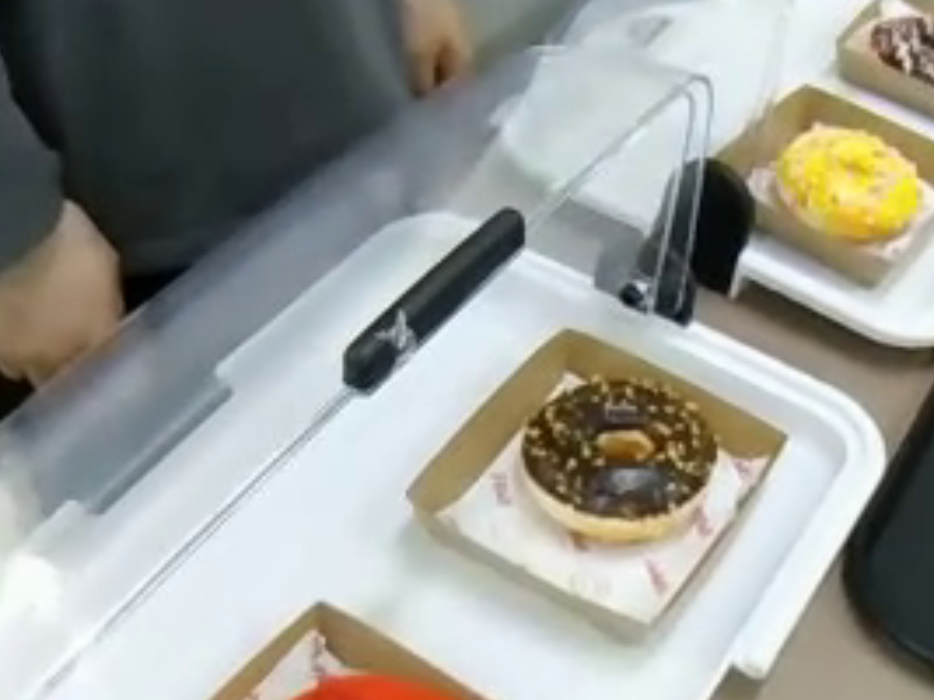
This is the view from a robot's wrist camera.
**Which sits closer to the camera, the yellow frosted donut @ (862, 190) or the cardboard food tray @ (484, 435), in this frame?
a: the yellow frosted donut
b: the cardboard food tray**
b

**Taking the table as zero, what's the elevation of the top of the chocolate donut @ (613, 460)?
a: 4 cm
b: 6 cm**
a

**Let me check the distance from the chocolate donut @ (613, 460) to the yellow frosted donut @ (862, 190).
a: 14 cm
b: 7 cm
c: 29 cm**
c

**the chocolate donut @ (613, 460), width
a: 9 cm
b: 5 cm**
a

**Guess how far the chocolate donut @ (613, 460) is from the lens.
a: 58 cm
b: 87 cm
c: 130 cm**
a

